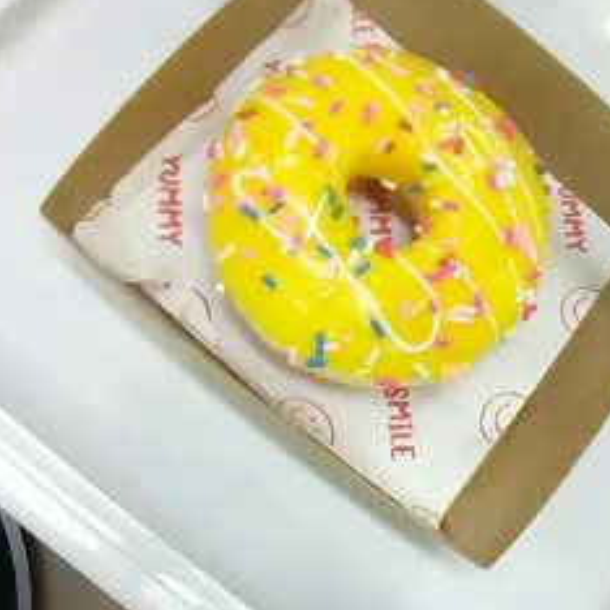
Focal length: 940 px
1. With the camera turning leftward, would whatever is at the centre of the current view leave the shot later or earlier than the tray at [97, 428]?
earlier
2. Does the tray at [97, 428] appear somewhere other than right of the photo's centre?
yes
